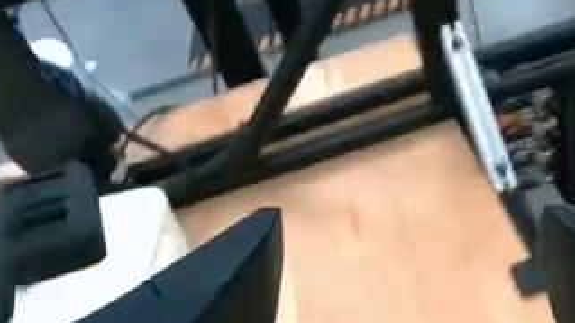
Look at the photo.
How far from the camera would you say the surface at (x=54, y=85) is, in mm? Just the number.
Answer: 518
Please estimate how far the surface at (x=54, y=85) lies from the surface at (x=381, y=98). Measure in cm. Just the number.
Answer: 30.1
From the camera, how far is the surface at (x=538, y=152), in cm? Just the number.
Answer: 60.7
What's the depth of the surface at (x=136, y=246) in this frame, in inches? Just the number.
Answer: 18.3
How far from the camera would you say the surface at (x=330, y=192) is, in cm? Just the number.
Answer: 54.7
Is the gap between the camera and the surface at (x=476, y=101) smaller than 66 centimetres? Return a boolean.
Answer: True
